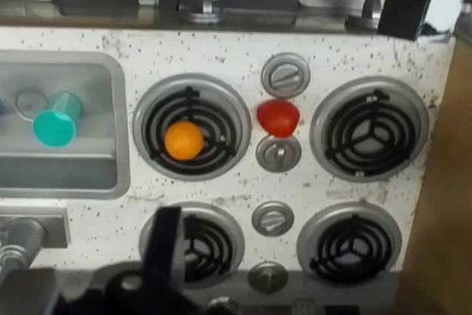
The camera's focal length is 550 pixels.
Judged by actual dimensions rather than image size, the smaller of the green cup and the burner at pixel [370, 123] is the green cup.
With respect to the orange ball, the green cup is positioned to the left in the frame.
Relative to the burner, the green cup is on the left in the image.
